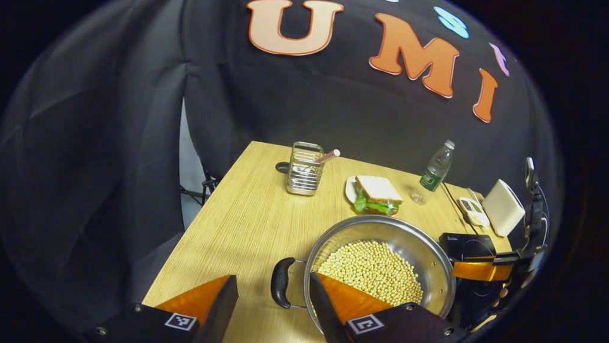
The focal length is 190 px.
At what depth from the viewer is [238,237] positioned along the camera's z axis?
28.9 cm

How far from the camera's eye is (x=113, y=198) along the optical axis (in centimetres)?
37.5

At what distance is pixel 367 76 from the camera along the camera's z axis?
21.86 inches

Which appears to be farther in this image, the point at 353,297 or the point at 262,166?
the point at 262,166

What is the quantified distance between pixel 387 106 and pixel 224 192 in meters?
0.62

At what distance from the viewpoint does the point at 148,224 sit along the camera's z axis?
0.54 m

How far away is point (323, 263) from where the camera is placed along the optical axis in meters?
0.26

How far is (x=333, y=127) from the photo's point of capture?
666mm

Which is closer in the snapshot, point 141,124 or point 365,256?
point 365,256

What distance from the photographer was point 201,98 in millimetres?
589

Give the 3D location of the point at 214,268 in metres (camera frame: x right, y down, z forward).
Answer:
(-0.128, 0.162, 0.225)

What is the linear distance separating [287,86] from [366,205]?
48.6 centimetres

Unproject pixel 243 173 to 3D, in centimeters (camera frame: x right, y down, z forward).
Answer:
(-15.3, 0.5, 46.3)

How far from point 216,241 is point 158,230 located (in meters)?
0.58

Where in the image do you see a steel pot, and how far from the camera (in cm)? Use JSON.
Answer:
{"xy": [417, 247], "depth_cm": 28.2}

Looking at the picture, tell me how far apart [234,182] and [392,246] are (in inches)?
14.82

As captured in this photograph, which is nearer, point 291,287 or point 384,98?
point 291,287

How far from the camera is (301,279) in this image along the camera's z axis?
243 millimetres
